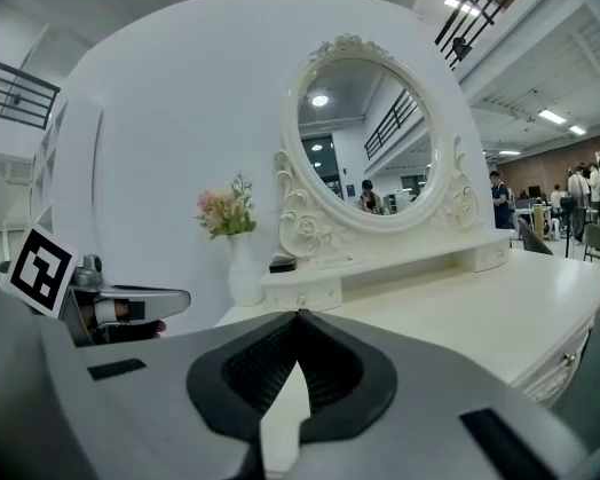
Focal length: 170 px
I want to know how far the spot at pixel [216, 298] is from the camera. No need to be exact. Around 0.57 meters
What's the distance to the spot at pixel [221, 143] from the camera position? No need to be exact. Around 0.51 meters
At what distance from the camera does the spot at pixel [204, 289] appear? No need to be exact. Around 0.57 meters
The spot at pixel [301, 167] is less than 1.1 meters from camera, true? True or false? True
